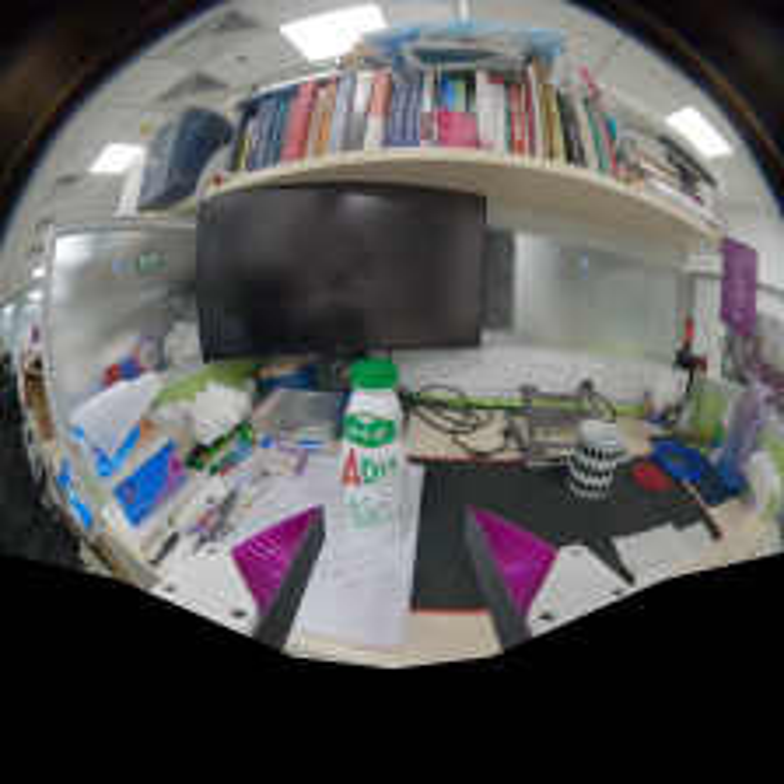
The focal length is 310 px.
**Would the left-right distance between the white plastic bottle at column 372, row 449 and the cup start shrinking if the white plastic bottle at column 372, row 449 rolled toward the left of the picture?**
No.

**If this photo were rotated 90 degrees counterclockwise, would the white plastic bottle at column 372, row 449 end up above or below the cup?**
Below.

